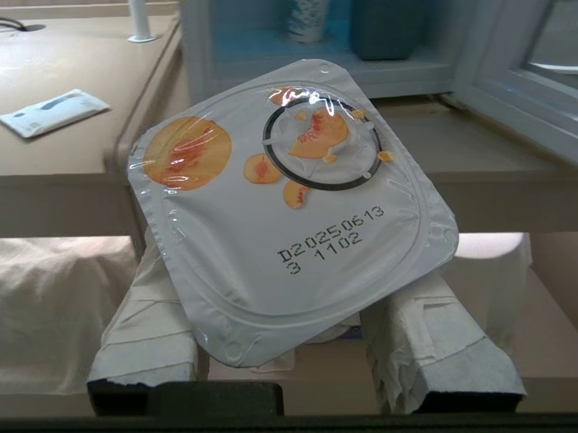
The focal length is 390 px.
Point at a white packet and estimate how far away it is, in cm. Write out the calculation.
Pixel: (75, 106)
Edge pixels: (10, 127), (98, 98)
Apparent size = √((98 − 10)² + (127 − 98)²) = 93 px
Actual size ≈ 12.0 cm
Depth = focal length × actual size / apparent size = 390 × 12.0 / 93 = 50.3 cm
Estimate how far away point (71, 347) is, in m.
0.756
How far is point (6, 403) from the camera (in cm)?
79.4
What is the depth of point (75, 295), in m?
0.726
